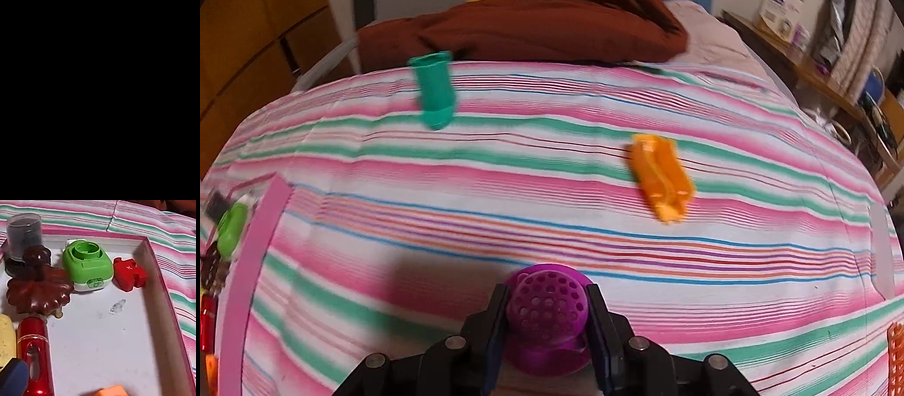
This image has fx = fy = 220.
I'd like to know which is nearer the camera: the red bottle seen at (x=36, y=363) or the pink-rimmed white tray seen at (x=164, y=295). The red bottle
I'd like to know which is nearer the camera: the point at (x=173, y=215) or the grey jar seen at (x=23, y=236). The grey jar seen at (x=23, y=236)
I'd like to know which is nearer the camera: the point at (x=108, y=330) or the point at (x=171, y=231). The point at (x=108, y=330)
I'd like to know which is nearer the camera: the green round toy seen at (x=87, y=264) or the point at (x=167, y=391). The point at (x=167, y=391)
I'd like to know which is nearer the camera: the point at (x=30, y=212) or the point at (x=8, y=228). The point at (x=8, y=228)
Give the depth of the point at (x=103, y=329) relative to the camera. 21.0 centimetres
